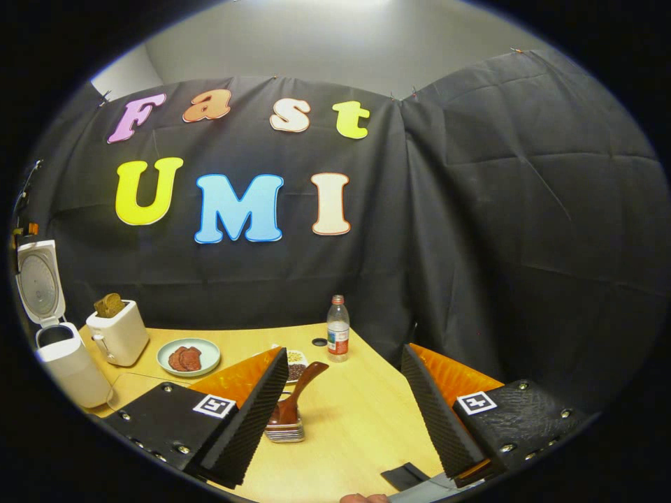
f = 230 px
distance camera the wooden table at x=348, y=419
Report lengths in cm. Roughly 33.0 cm.
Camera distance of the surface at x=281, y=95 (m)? Roughly 0.846 m from the viewpoint.
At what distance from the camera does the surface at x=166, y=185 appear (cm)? Its depth is about 66.8 cm.
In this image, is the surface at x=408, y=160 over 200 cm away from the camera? no
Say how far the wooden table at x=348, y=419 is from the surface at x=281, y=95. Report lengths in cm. Estimated: 141.5 cm.
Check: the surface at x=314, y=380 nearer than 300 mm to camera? no
